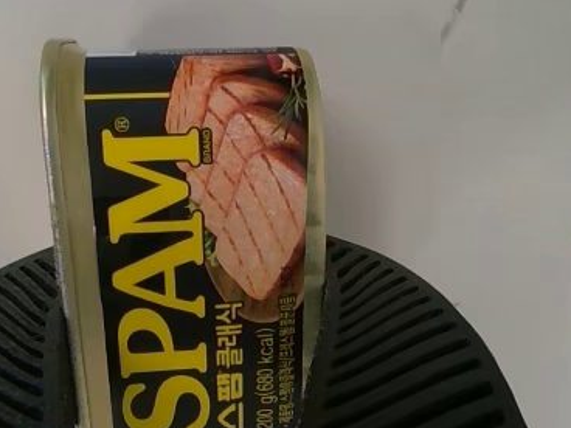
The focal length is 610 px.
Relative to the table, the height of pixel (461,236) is 0.0 cm.
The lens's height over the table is 17.5 cm.
